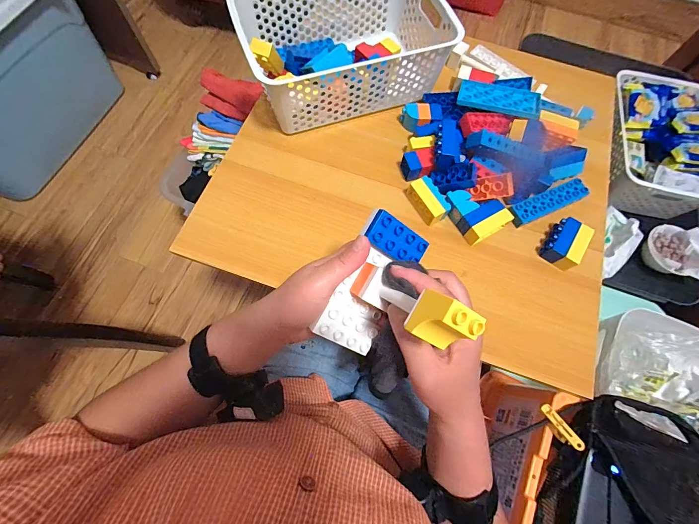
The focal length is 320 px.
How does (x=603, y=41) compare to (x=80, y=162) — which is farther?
(x=603, y=41)

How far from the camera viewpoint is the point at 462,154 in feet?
1.638

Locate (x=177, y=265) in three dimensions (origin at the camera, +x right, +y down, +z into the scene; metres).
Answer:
(-0.518, 0.010, 0.962)

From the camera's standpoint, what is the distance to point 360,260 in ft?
0.919

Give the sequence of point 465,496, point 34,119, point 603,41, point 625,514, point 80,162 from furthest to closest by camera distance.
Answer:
point 603,41 → point 80,162 → point 34,119 → point 625,514 → point 465,496

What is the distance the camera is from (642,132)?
2.251ft

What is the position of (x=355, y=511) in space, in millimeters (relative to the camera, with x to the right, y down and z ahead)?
(4, 183, 234)

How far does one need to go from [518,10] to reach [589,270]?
162.5 centimetres

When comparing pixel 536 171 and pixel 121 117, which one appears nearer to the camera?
pixel 536 171

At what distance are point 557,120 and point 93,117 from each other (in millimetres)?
1412

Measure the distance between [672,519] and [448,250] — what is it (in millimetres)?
405

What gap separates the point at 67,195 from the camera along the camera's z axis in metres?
1.010

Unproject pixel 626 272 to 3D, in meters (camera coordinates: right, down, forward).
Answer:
(0.622, 0.023, 0.717)

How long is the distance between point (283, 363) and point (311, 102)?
0.381 m

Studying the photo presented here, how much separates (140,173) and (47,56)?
14.18 inches

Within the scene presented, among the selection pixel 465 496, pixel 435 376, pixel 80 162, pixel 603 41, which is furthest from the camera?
pixel 603 41

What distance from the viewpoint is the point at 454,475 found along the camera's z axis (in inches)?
11.08

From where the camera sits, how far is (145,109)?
115.3 centimetres

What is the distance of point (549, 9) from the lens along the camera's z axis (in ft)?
5.069

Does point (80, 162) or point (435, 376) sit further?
point (80, 162)

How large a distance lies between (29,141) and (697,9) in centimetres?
253.5

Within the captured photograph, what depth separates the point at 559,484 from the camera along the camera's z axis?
16.13 inches

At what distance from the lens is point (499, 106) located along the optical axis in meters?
0.515
